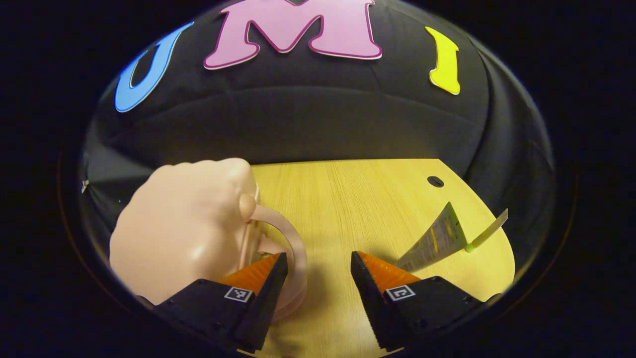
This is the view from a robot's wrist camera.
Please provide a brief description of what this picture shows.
A wide-angle view shows a two-fingered gripper with orange tips over a light wooden table holding a large pale pink object with a curved handle and a thin upright item, with colorful letters on a black backdrop behind it.
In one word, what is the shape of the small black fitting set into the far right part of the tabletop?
Oval
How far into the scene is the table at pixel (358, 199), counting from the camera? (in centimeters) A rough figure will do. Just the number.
31
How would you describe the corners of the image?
Dark and heavily vignetted
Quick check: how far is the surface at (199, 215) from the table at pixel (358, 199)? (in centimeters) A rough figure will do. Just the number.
27
